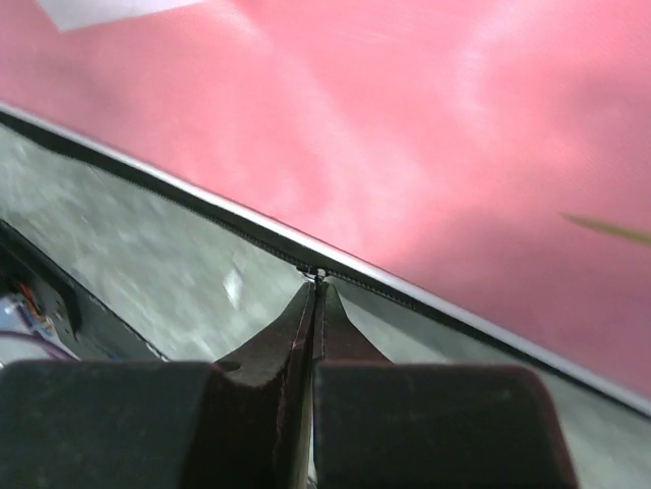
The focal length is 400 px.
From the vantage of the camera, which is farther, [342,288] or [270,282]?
[270,282]

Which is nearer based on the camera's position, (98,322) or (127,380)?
(127,380)

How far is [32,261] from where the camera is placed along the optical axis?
1.097 feet

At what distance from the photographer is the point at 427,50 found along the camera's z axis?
0.095 meters

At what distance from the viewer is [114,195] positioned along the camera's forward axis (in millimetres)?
216

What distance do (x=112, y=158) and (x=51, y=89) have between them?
46 millimetres

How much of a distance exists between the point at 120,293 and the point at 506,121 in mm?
270

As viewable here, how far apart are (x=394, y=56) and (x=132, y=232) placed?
0.602 feet

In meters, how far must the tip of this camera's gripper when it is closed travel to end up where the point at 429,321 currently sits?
0.041

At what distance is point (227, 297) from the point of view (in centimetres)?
20.3

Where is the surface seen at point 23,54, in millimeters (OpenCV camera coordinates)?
(-142, -86, 181)

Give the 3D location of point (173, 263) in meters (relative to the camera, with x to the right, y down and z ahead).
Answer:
(-0.087, 0.011, 0.216)

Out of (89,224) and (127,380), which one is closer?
(127,380)

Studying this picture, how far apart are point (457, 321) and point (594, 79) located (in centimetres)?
7.2

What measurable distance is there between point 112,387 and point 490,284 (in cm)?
9.8

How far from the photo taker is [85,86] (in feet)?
0.561

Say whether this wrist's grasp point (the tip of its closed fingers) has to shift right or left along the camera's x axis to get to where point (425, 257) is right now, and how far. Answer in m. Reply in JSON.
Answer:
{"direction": "right", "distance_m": 0.032}

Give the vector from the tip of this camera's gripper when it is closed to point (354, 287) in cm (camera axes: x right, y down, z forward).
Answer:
(1.3, -0.1, 0.2)

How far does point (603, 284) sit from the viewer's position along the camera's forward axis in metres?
0.098

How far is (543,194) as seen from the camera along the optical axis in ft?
0.311

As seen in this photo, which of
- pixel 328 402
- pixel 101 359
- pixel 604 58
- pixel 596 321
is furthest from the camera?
pixel 101 359

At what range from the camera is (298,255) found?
14.2 centimetres

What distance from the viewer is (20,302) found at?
0.390 m

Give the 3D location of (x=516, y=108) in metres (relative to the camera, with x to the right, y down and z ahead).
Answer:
(0.042, -0.030, 0.090)

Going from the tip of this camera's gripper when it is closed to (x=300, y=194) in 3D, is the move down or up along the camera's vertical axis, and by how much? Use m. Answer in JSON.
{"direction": "up", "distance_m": 0.034}

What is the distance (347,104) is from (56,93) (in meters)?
0.151

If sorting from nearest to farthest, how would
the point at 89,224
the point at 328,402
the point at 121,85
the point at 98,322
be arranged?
the point at 328,402, the point at 121,85, the point at 89,224, the point at 98,322
